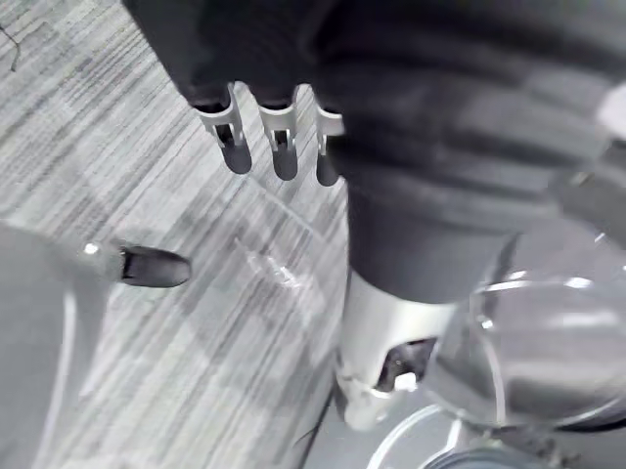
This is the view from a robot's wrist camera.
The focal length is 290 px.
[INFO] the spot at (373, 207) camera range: 6.2 cm
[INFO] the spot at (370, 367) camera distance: 10.4 cm
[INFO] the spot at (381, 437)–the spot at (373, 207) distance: 63.2 cm
